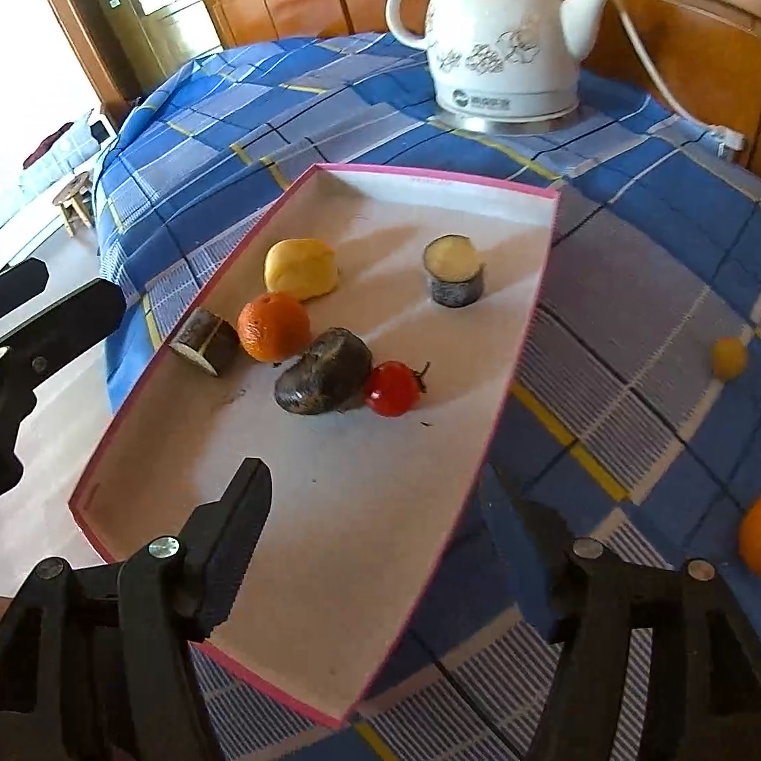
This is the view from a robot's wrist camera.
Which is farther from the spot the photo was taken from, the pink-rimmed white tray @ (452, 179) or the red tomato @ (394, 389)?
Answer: The pink-rimmed white tray
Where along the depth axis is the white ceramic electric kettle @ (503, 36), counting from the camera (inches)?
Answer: ~10.0 in
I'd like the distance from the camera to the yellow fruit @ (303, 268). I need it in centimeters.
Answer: ~24.2 cm
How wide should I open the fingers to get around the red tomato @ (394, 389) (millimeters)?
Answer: ~27 mm
